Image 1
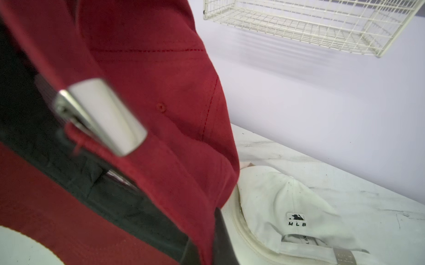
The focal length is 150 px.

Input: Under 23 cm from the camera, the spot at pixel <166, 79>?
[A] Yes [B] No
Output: [A]
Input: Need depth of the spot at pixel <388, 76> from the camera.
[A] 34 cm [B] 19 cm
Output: [A]
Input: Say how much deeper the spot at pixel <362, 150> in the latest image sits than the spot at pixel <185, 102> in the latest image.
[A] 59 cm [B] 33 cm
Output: [B]
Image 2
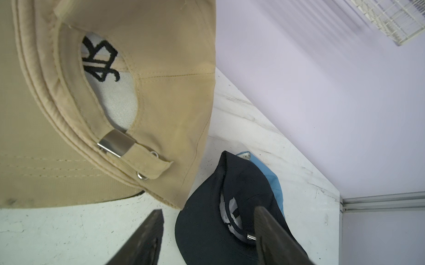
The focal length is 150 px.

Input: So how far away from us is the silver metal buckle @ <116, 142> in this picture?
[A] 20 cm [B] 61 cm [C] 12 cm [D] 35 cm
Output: [C]
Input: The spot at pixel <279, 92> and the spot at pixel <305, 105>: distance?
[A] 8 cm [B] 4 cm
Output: [A]
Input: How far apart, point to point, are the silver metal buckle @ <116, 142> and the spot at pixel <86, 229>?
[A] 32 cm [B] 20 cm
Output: [B]
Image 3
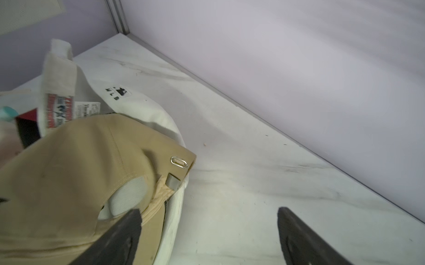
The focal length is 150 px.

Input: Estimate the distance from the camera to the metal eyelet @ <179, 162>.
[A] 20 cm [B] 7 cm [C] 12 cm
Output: [A]
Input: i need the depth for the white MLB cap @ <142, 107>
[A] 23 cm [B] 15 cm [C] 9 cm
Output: [A]
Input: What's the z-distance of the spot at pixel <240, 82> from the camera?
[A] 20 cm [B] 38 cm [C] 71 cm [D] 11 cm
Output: [B]
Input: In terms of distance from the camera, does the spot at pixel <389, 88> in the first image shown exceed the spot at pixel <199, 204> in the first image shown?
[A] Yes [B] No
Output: [A]
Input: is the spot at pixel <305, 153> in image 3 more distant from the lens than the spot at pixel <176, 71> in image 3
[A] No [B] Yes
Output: [A]
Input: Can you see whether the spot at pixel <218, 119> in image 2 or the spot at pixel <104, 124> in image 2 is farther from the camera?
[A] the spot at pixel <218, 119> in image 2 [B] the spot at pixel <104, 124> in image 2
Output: [A]
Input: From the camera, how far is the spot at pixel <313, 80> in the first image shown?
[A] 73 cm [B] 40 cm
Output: [B]
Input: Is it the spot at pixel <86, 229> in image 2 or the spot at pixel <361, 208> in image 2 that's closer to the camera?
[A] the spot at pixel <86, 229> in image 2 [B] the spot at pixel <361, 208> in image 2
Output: [A]
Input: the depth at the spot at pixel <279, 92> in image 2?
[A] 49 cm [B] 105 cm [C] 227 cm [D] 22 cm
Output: [A]
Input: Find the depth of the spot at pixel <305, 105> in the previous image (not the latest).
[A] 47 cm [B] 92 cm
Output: [A]
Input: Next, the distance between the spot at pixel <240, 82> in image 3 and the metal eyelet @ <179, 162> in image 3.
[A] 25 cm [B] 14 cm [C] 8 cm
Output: [A]
